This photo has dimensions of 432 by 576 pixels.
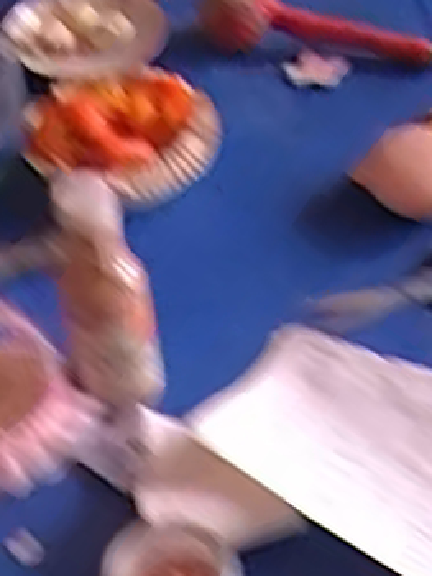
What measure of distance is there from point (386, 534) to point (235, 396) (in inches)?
6.22

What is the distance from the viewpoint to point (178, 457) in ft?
2.448

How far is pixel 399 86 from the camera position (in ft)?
3.568

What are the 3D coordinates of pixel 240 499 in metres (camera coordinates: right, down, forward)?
(0.016, 0.141, 0.727)

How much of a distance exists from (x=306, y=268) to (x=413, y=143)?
0.146 m

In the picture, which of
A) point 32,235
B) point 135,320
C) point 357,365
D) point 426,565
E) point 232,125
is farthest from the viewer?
point 232,125

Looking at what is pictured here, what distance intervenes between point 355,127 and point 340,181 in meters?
0.076

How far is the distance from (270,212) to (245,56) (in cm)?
21.0

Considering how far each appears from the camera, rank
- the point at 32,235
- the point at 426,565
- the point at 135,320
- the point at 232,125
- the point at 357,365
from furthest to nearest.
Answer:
the point at 232,125 → the point at 32,235 → the point at 357,365 → the point at 135,320 → the point at 426,565

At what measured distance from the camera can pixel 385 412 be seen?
828 mm

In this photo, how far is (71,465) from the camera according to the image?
0.795 metres

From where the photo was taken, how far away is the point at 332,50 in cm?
117.4

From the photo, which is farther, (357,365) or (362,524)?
(357,365)

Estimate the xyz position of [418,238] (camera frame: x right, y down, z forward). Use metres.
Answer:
(0.174, -0.042, 0.951)

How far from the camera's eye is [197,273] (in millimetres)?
968

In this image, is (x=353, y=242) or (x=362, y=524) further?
(x=353, y=242)

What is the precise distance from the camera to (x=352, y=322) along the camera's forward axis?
910 millimetres

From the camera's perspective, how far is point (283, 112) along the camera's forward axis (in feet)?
3.659

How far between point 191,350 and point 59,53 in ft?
1.361

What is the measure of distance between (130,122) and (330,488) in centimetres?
42.2

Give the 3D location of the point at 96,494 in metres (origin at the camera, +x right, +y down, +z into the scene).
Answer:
(-0.086, 0.149, 0.787)

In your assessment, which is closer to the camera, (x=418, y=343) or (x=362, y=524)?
(x=362, y=524)

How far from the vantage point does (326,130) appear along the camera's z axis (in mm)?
1081
